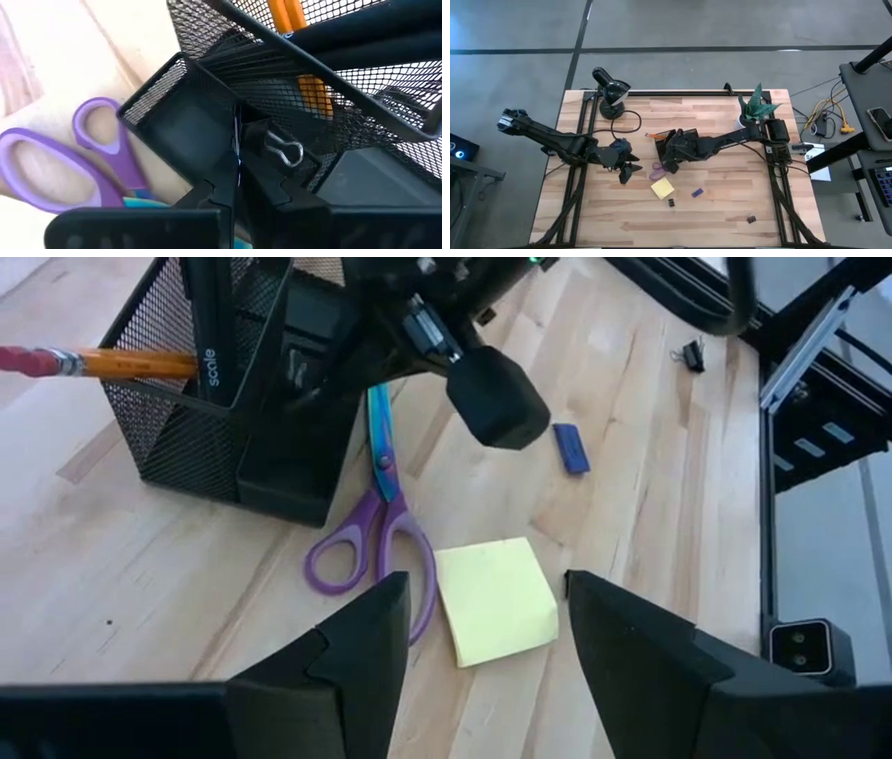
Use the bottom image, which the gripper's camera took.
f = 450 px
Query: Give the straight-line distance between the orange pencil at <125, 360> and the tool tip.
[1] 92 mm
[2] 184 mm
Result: 2
